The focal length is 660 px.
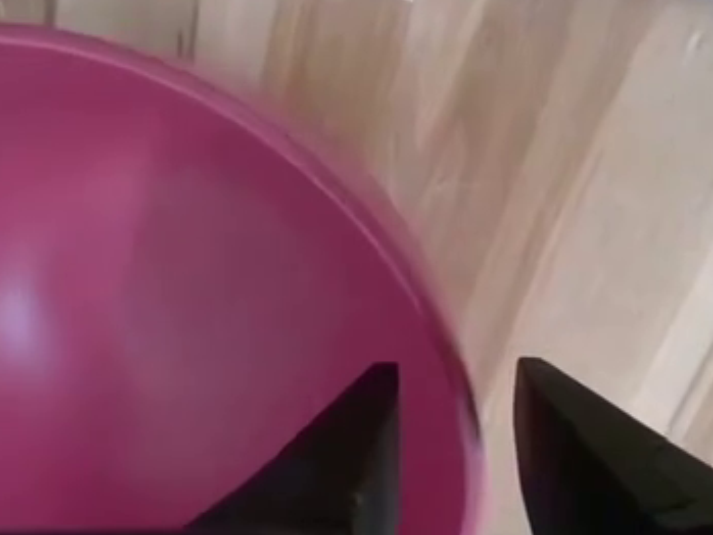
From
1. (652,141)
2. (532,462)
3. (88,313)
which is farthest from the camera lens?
(88,313)

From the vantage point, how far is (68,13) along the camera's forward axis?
16.4cm

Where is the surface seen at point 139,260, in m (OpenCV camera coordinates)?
(-0.054, -0.002, 0.170)

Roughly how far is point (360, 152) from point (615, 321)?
0.256ft

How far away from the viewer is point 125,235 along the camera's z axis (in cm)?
16.7

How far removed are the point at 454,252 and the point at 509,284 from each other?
17 mm

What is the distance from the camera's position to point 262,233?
158mm

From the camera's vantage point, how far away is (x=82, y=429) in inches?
6.90

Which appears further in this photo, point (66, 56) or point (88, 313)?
point (88, 313)

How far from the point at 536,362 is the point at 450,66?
7.9cm

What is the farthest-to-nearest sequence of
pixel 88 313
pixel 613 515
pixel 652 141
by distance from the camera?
1. pixel 88 313
2. pixel 652 141
3. pixel 613 515

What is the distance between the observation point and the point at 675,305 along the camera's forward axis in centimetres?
16.2

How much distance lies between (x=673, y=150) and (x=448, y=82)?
54 mm

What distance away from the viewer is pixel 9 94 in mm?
120

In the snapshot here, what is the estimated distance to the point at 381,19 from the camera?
0.15m

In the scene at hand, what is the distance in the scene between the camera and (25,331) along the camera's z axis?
17.0cm

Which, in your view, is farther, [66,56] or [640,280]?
[640,280]

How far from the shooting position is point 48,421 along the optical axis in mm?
173

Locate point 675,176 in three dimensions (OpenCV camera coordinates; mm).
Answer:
(74, -21, 150)

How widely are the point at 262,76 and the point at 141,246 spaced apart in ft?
0.17

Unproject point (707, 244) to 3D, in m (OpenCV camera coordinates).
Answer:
(0.085, -0.006, 0.155)

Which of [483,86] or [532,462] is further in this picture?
[483,86]
